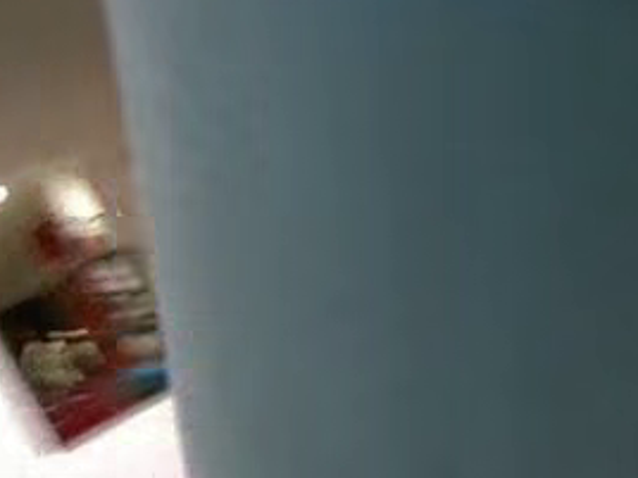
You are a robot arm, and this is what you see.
What's the depth of the surface at (398, 115) in this frame in mm?
About 47 mm.
Depth to the surface at (439, 443), please. Use mm.
Depth: 50 mm.
Depth estimate for the surface at (298, 386), please. Use mm.
I'd say 53 mm.
Does the surface at (374, 436) lie beyond 40 mm of the camera? Answer yes or no.
Yes.
In this image, is the surface at (448, 198) over 30 mm away from the camera? Answer yes or no.
Yes.
